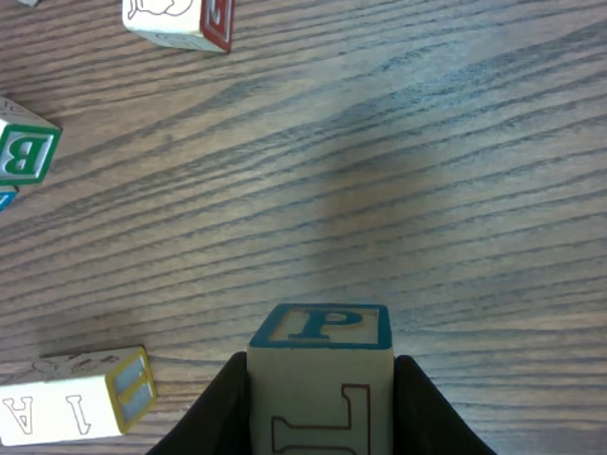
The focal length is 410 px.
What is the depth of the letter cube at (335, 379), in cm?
8.0
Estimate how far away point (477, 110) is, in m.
0.168
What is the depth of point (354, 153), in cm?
17.7
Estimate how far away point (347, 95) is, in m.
0.174
